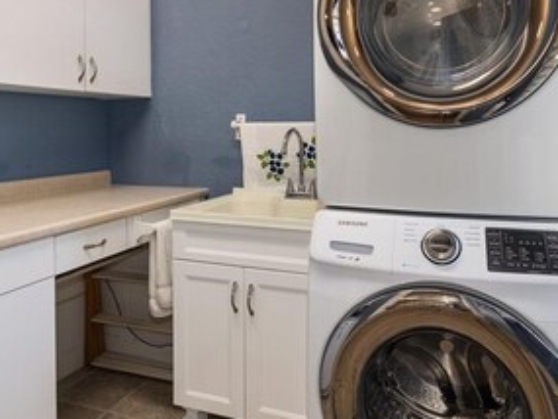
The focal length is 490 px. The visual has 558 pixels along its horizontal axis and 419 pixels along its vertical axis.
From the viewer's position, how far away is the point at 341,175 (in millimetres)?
1377

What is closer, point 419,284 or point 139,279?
point 419,284

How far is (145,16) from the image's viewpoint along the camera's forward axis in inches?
101

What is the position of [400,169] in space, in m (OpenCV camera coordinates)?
(0.32, -0.12, 1.31)

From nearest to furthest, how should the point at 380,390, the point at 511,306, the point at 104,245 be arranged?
1. the point at 511,306
2. the point at 380,390
3. the point at 104,245

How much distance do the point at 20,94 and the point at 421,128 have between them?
1.93m

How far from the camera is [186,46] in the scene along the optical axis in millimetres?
2594

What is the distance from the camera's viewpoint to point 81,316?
8.92 feet

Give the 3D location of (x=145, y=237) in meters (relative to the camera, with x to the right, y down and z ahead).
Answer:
(-0.56, 0.10, 2.11)

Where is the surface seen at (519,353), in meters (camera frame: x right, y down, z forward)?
(0.53, 0.30, 1.15)

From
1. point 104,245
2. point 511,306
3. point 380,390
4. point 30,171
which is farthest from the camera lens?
point 30,171

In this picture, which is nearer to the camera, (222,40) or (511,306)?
(511,306)

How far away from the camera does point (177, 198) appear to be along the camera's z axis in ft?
7.81

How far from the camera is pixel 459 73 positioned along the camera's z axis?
4.15 ft

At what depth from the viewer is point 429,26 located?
1285 mm

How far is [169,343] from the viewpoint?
268 centimetres

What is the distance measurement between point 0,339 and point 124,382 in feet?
3.97

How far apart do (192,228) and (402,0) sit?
1.15 m

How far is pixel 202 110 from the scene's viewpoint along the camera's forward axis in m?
2.62

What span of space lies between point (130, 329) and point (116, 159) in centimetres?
95

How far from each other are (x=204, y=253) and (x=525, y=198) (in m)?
1.18

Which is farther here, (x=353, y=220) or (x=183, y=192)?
(x=183, y=192)

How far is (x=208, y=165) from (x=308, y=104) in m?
0.65
